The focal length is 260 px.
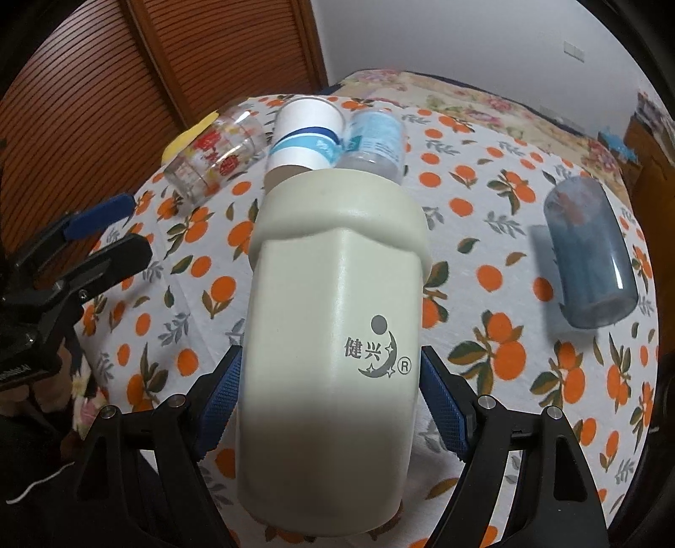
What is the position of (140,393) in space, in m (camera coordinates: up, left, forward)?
(-0.091, 0.152, 0.152)

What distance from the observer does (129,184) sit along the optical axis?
570 millimetres

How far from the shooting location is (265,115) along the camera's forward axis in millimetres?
325

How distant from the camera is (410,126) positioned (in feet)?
0.840

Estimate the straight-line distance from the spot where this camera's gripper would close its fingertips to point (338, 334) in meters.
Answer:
0.051

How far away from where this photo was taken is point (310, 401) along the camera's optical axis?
0.076 metres

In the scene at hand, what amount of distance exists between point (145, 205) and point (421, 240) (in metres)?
0.338

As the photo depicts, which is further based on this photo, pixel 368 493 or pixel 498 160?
pixel 498 160

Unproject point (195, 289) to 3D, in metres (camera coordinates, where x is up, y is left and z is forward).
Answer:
(-0.008, 0.109, 0.189)

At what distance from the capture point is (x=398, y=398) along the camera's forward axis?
0.084m

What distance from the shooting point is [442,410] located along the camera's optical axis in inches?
3.13

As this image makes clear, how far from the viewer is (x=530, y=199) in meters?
0.184

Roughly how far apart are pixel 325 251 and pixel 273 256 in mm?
20

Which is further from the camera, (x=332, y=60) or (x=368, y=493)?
(x=332, y=60)

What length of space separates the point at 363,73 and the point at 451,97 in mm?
469

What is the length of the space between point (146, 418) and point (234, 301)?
12.2cm

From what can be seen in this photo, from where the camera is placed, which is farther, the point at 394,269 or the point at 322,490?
the point at 394,269

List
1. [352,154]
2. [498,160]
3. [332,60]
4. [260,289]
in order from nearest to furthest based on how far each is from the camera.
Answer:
1. [260,289]
2. [352,154]
3. [498,160]
4. [332,60]

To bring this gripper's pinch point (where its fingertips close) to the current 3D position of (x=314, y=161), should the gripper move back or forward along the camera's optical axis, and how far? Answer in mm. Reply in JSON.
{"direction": "forward", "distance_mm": 43}

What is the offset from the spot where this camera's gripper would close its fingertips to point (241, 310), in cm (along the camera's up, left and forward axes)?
(1.5, 6.4, 4.5)

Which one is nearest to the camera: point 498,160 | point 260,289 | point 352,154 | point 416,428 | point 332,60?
point 260,289

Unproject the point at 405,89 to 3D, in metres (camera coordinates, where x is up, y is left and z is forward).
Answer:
(0.796, -0.313, 0.842)

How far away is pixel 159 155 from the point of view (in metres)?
0.623

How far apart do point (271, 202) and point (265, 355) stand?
0.061 meters

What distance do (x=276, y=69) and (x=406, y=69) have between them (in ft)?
4.266

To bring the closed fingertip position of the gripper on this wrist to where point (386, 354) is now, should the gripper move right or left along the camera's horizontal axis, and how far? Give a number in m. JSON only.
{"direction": "right", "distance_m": 0.018}

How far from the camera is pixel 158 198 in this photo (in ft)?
0.882
